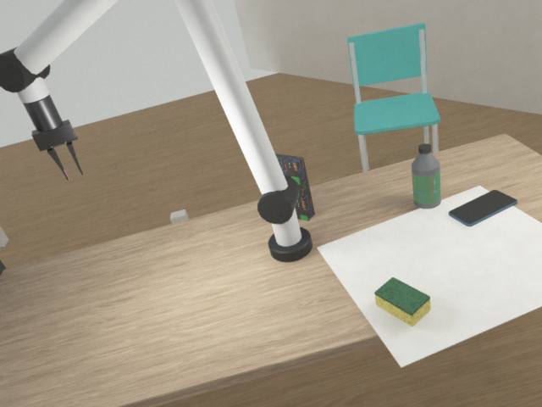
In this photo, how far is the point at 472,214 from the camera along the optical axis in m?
1.074

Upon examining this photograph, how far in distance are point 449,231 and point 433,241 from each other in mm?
52

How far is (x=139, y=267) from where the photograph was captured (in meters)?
1.214

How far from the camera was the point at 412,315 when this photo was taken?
0.833m

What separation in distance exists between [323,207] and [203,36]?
0.594m

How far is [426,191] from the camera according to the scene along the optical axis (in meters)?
1.116

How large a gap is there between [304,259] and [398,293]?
27.5 centimetres

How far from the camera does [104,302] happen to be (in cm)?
112.1

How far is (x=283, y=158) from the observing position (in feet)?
3.821

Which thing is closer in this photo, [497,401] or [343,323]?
[343,323]

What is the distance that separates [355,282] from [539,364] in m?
1.024

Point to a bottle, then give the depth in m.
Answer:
(426, 179), 1.098 m

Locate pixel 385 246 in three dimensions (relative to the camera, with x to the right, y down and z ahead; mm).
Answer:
(271, 101, 1059)

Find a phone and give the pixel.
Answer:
(482, 208)

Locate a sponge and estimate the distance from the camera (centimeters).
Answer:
(402,301), 85.7 centimeters

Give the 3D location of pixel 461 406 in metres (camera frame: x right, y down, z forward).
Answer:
(0.637, 0.676, 1.496)

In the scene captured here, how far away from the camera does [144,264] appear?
1222 millimetres

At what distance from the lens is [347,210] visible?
4.005 ft

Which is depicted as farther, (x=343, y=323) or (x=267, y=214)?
(x=267, y=214)

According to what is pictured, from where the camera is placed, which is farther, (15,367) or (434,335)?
(15,367)
